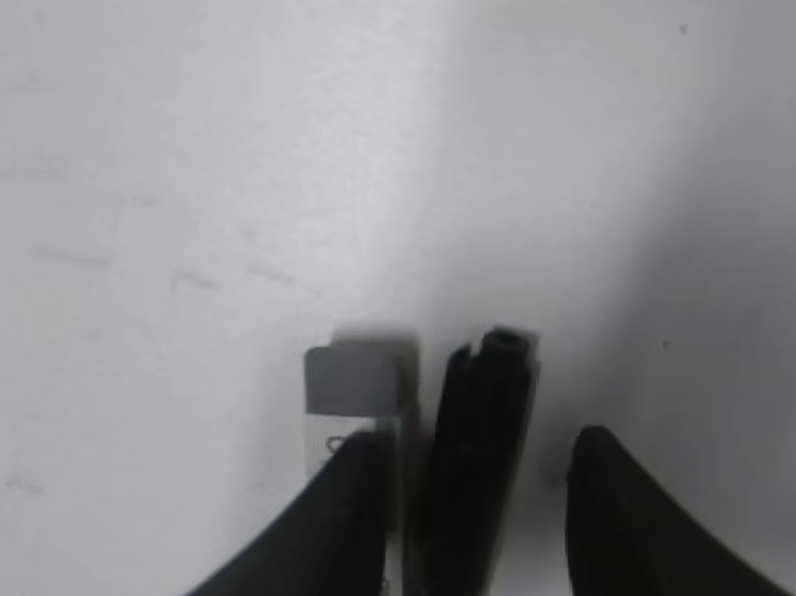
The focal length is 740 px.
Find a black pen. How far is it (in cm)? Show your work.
Pixel: (487, 377)
Endpoints: (423, 519), (500, 534)
Apparent size = √((500 - 423)² + (534 - 519)²) = 78 px
Physical size ≈ 1.2 cm
Depth = focal length × physical size / apparent size = 740 × 1.2 / 78 = 11.4 cm
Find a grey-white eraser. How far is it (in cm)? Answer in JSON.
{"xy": [358, 385], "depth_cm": 10.8}
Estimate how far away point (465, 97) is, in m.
0.095
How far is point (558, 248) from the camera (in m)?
0.102
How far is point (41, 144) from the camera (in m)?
0.100
